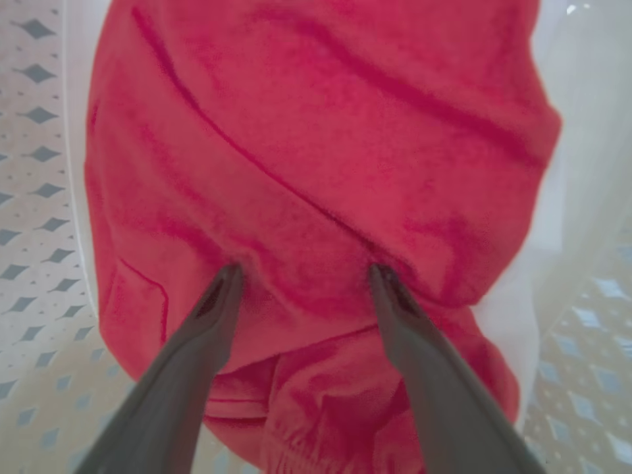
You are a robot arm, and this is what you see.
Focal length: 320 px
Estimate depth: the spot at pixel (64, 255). 5.3 in
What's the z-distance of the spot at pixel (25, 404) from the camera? 5.1 in
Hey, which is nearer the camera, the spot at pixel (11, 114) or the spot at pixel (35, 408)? the spot at pixel (11, 114)
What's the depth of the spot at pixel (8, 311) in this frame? 4.7 in
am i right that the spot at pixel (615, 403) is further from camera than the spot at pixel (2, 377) no
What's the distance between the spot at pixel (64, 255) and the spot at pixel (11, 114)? 2.3 in
